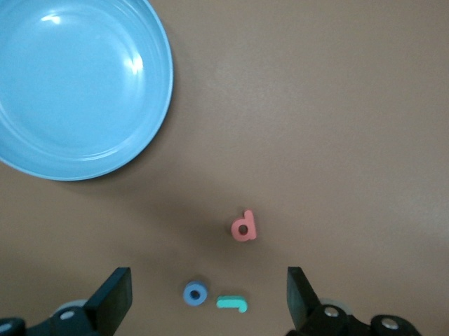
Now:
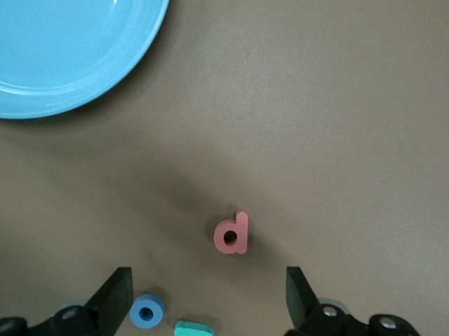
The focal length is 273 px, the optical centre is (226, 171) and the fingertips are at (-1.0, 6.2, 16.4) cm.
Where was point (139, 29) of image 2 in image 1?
[156, 104]
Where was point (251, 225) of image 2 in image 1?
[257, 218]
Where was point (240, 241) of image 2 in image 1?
[251, 230]
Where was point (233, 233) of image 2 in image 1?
[244, 226]
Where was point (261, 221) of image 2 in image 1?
[264, 215]
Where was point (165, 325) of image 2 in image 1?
[209, 300]
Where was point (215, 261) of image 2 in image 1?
[235, 248]
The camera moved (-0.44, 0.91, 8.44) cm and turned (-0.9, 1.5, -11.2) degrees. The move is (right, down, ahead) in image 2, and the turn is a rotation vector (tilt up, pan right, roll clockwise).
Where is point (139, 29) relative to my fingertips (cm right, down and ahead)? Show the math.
Match in image 1: (156, 104)
Lens distortion: small
Without the rotation = (156, 104) rotated by (0.9, -1.5, 11.2) degrees = (163, 86)
Parallax in y = 86 - 29 = 57 px
Pixels from centre = 86 - 171 = -85 px
Depth = (focal length * move down - pixels from centre * move ahead) / parallax = (273 * 0.91 - (-85) * 8.44) / 57 = (248.43 - (-717.4)) / 57 = 965.83 / 57 = 16.9 cm
Right of the camera: about -5.5 cm
Down from the camera: about -8.9 cm
Offset = (right, down, depth) - fingertips = (-5.5, -8.9, 16.9) - (-1.0, 6.2, 16.4) = (-4.5, -15.1, 0.5) cm
Would the fingertips close on that exact spot? no
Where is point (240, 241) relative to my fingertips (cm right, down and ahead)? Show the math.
Match in image 1: (251, 230)
Lens distortion: small, but the shift is too small to rely on once the turn is undone
Estimated depth: about 20.3 cm
Right of the camera = (x - centre x) * depth / focal length = (240 - 226) * 20.3 / 273 = 1.0 cm
Down from the camera = (y - centre y) * depth / focal length = (241 - 171) * 20.3 / 273 = 5.2 cm
Offset = (right, down, depth) - fingertips = (1.0, 5.2, 20.3) - (-1.0, 6.2, 16.4) = (2.0, -1.0, 3.9) cm
Would the fingertips close on that exact spot? no
